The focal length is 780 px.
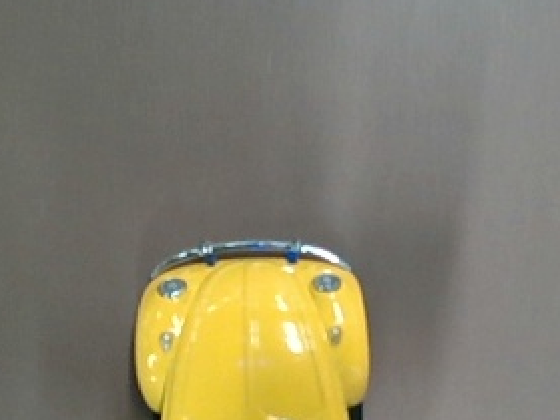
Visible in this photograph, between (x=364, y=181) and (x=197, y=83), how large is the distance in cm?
4.1

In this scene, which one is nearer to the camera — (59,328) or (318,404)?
(318,404)

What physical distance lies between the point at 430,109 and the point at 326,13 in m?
0.030

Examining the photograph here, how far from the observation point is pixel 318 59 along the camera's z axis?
0.168m

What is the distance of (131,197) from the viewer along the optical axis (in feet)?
0.552

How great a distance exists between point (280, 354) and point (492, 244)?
2.23 inches

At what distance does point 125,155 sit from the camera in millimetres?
168

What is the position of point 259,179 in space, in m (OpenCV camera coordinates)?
(-0.004, -0.006, 0.169)

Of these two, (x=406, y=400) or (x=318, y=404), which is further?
(x=406, y=400)

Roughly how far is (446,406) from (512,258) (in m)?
0.036

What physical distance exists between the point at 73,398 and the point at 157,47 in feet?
0.256

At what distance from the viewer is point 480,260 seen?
0.558 feet

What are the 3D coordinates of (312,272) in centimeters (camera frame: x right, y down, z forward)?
(0.7, 1.3, 15.6)

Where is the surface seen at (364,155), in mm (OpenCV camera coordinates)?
(18, -12, 169)

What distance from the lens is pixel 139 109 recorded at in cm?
16.8

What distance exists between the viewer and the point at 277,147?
16.9cm

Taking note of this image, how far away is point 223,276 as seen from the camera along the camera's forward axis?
0.151m

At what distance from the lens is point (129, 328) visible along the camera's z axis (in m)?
0.169

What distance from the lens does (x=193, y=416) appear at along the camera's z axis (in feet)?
0.471

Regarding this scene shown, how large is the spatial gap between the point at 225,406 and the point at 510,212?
0.076m

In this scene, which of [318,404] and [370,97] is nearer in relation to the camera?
[318,404]
